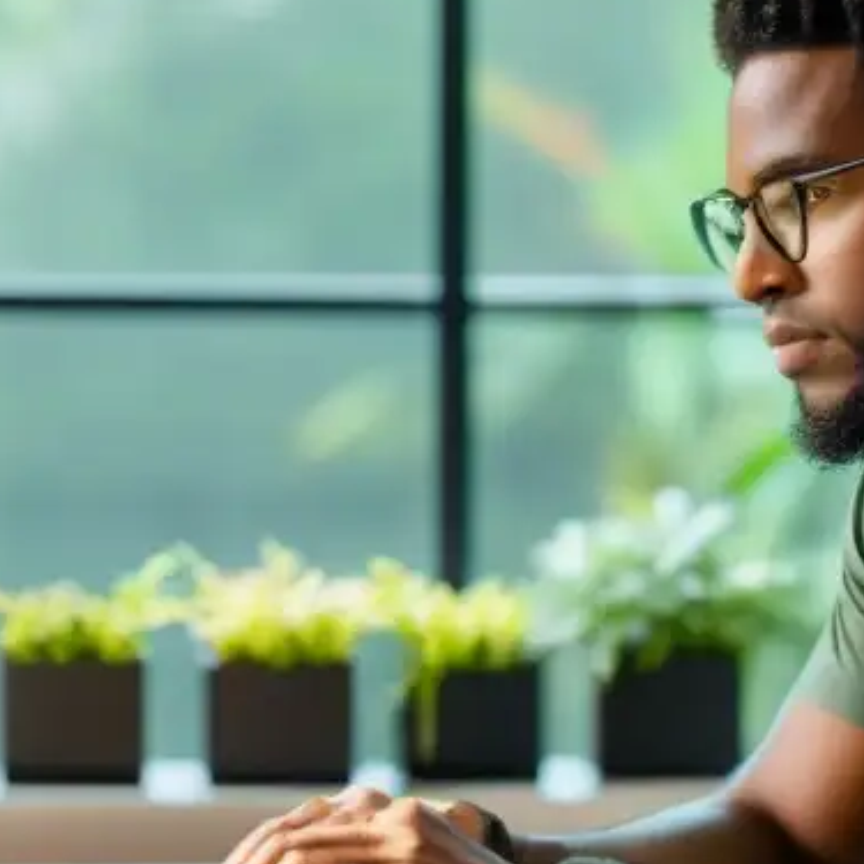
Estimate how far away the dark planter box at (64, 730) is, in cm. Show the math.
Edges: (3, 722), (142, 722)
True size ≈ 17.5 cm
Size in pixels = 142 − 3 = 139 px
Focal length ≈ 3090 px
Distance = focal length × true size ÷ size in pixels = 3090 × 17.5 ÷ 139 = 389.0 cm
